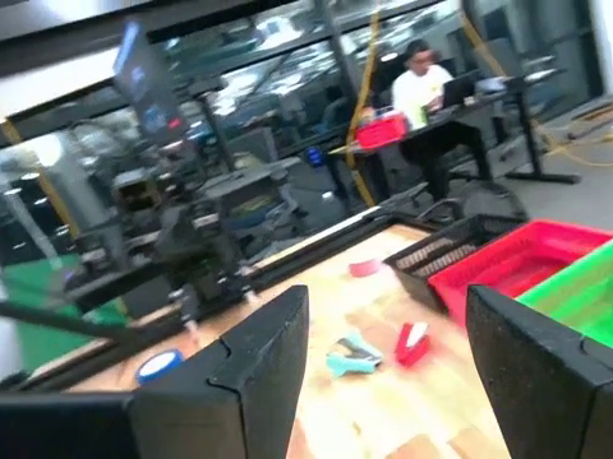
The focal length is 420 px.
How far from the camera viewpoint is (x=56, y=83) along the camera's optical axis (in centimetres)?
335.9

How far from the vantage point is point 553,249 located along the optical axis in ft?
1.37

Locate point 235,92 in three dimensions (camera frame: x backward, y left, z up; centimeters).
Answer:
(-359.8, 58.7, 116.3)

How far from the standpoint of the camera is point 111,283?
1051 mm

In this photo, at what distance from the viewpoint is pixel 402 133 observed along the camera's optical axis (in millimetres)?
2364

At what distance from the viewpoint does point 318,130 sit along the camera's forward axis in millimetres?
3730

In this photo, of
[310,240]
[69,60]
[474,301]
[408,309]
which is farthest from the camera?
[69,60]

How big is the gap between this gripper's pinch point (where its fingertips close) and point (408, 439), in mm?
260

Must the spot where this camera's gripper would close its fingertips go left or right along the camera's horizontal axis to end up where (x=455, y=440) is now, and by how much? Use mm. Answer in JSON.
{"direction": "right", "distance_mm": 87}

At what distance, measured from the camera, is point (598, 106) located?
4.04m

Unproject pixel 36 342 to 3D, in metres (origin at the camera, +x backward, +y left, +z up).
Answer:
(-3.022, 1.821, -0.767)

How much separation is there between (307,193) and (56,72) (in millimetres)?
2110

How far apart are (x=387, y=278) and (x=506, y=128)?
3.62m

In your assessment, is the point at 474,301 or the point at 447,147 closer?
the point at 474,301

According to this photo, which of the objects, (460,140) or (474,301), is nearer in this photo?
(474,301)

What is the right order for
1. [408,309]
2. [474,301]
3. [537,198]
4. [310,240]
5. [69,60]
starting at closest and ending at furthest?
[474,301]
[408,309]
[310,240]
[537,198]
[69,60]

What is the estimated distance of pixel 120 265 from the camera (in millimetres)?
537

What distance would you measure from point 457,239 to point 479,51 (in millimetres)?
3202

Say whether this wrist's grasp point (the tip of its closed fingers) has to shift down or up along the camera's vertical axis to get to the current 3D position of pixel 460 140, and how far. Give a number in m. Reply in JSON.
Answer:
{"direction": "up", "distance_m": 0.673}

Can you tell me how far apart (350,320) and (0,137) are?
3.83 metres

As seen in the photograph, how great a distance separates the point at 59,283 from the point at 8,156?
2847mm

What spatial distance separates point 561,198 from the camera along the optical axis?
8.190ft

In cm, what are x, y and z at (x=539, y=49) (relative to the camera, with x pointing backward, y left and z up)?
(-413.8, -247.3, 192.6)

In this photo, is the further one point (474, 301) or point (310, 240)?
point (310, 240)

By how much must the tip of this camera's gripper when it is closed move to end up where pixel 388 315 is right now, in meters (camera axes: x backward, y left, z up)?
(-0.392, -0.078, -0.086)

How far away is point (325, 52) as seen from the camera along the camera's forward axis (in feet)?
11.88

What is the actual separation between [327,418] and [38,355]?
10.866ft
